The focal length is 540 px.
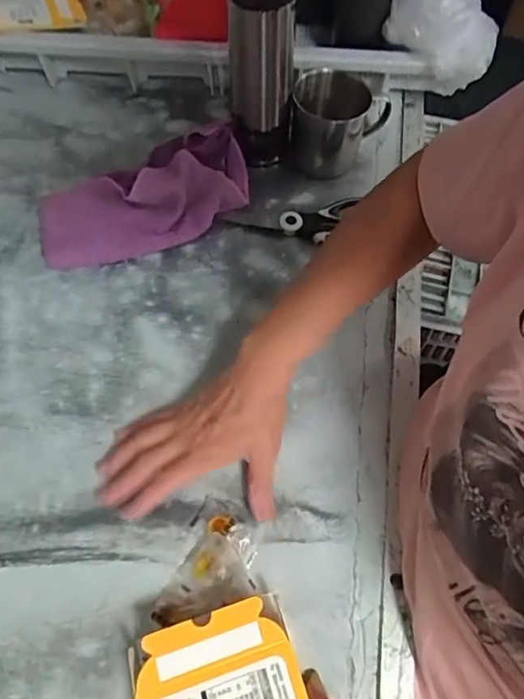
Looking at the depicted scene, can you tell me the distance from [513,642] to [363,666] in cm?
12.7

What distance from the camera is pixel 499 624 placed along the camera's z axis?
30.8cm

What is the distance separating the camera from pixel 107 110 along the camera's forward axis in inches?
26.97

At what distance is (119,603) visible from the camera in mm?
408

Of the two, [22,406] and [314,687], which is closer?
[314,687]

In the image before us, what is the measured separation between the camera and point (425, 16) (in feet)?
1.79

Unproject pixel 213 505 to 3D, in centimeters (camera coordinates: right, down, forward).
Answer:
(-4.0, 12.7, 44.0)

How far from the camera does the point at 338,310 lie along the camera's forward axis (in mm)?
429

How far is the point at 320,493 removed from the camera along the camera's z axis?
0.45m

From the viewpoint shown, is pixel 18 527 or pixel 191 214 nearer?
pixel 18 527

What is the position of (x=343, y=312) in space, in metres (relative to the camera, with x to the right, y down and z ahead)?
(0.066, -0.030, 0.431)

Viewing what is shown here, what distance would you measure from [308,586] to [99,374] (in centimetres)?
25.9

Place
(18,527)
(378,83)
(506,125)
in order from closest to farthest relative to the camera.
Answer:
(506,125) < (18,527) < (378,83)

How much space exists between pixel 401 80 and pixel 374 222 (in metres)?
0.31

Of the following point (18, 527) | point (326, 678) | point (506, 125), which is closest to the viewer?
point (506, 125)

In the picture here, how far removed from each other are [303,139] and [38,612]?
51.3cm

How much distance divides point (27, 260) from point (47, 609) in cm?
33.7

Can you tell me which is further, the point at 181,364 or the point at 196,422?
the point at 181,364

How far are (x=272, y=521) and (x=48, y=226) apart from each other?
0.37 metres

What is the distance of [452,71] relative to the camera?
0.58 meters

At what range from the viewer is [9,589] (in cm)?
41.4

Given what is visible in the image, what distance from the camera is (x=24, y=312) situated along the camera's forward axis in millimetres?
530

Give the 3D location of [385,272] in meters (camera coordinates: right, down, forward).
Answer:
(0.100, -0.062, 0.430)
